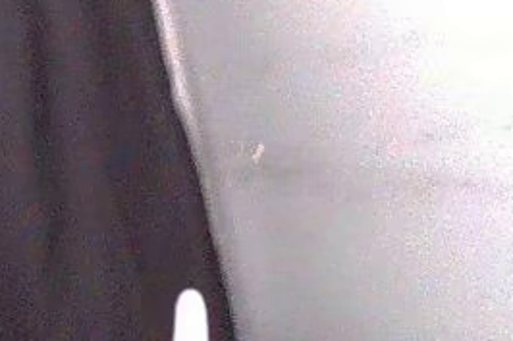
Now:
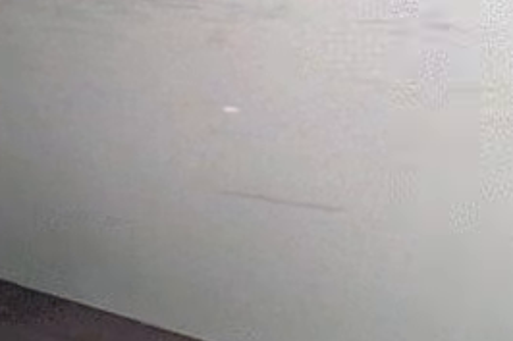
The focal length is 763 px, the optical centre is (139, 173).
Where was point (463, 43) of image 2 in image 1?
out of view
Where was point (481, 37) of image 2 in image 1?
out of view
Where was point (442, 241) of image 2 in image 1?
out of view
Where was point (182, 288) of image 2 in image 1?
out of view
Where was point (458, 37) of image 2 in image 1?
out of view
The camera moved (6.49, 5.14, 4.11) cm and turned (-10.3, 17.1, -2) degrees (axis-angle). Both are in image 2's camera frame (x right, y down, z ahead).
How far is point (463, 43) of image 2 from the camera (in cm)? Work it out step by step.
In image 1: out of view, so can't triangulate
Estimated depth ≈ 60.9 cm
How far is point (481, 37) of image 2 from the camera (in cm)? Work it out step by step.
In image 1: out of view, so can't triangulate
Estimated depth ≈ 60.0 cm
